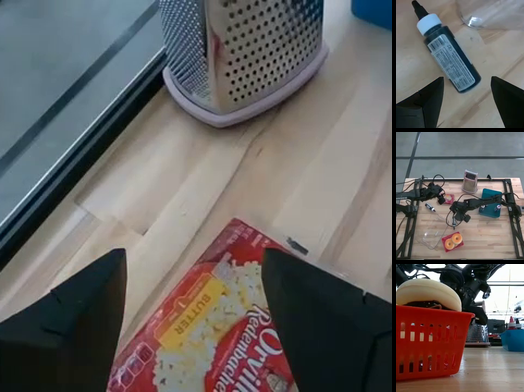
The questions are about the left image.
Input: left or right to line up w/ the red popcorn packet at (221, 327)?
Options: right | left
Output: right
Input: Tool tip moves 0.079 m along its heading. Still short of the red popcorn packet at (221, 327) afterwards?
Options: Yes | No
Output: Yes
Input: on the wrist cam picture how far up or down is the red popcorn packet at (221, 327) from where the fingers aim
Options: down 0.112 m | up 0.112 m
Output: down 0.112 m
